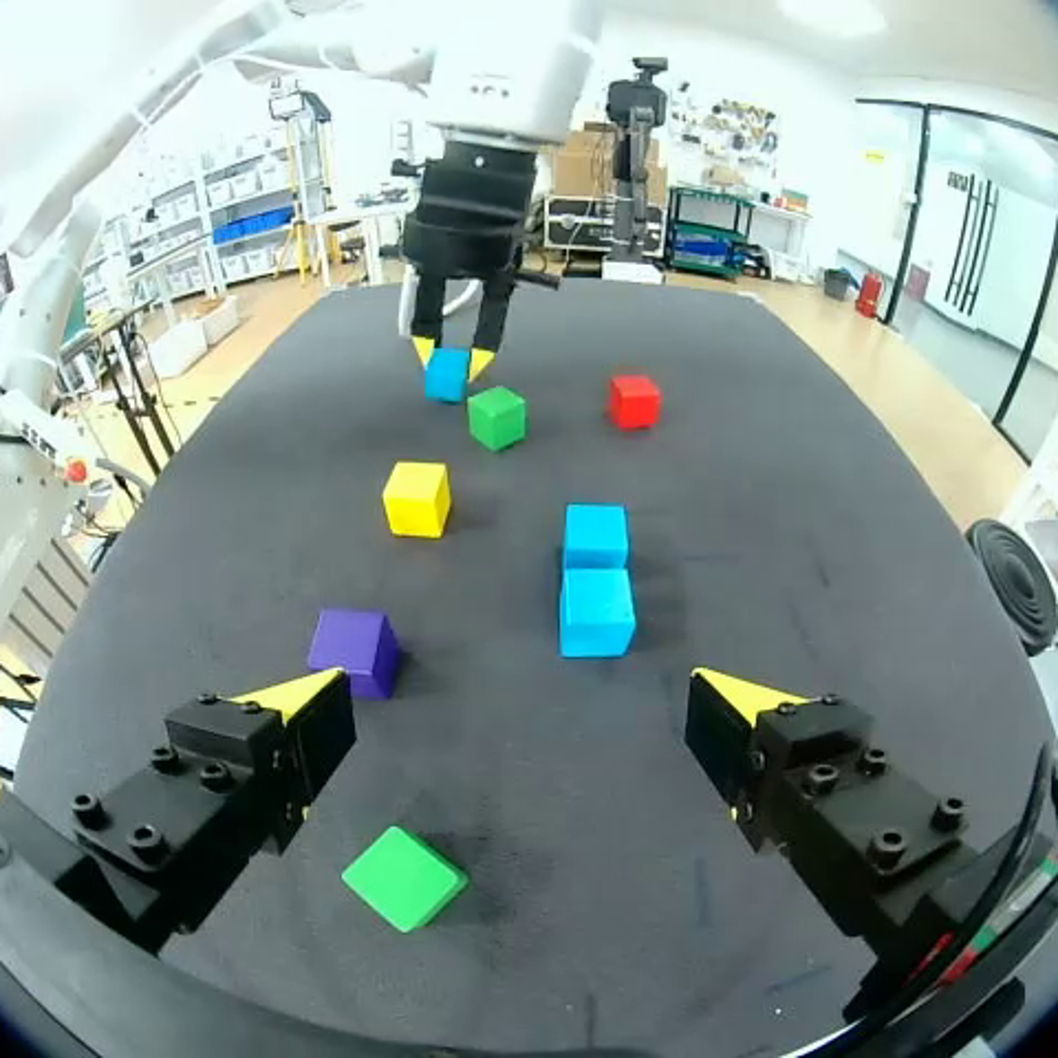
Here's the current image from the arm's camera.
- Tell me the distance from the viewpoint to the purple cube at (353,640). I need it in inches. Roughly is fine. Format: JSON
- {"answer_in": 7}
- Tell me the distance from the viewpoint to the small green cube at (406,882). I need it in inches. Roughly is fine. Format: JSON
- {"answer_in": 4}
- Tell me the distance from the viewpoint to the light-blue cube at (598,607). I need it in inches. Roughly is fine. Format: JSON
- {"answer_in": 8}
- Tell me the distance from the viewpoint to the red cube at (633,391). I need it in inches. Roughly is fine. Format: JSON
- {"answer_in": 13}
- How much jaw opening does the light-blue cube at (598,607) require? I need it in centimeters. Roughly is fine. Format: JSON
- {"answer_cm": 3}
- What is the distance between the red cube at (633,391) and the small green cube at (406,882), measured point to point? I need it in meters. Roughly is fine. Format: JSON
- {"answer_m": 0.33}
